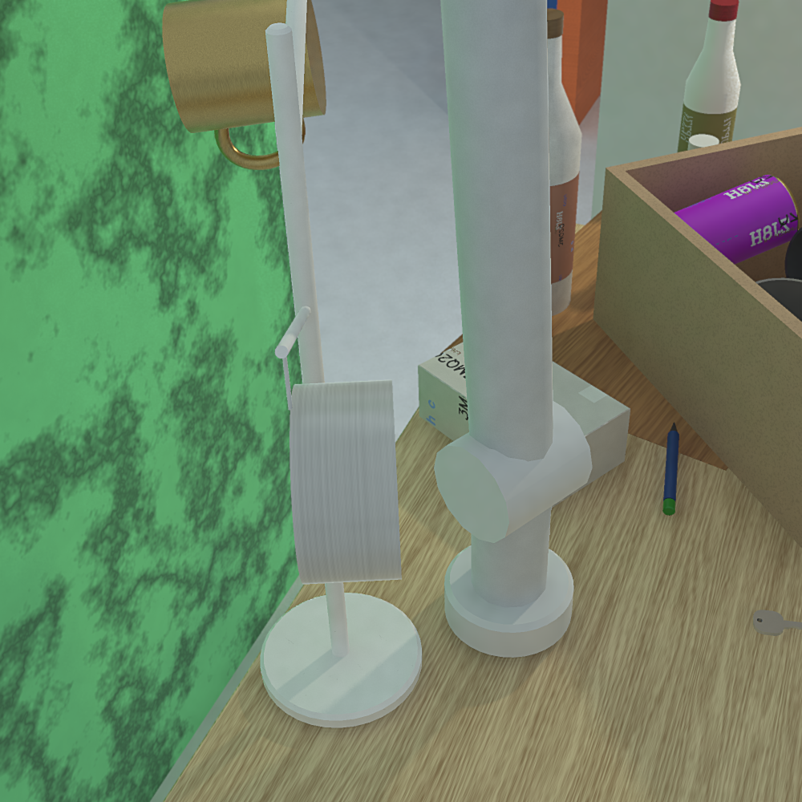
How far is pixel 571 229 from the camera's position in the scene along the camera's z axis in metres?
1.136

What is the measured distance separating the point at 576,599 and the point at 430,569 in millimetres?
117

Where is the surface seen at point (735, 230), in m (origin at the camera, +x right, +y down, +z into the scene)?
(0.302, -0.154, 1.036)

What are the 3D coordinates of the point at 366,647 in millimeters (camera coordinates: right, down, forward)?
(-25, 178, 831)

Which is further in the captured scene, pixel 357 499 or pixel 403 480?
pixel 403 480

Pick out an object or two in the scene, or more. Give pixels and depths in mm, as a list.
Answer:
- can (746, 218): 1037 mm
- mug (232, 69): 704 mm

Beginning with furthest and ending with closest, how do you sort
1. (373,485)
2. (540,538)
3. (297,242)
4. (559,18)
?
1. (559,18)
2. (540,538)
3. (297,242)
4. (373,485)

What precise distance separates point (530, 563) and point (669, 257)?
340 millimetres

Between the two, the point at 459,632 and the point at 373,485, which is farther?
the point at 459,632

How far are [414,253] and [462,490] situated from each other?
187.6 centimetres

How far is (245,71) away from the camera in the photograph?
0.705m

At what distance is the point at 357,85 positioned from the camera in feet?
11.045

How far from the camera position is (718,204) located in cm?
104.4

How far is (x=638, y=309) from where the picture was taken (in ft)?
3.533

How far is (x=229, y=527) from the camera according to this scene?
1.561m

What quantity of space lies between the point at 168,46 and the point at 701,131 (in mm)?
772

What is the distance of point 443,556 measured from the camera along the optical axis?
0.919 metres

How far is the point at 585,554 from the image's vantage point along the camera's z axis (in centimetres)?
91.6
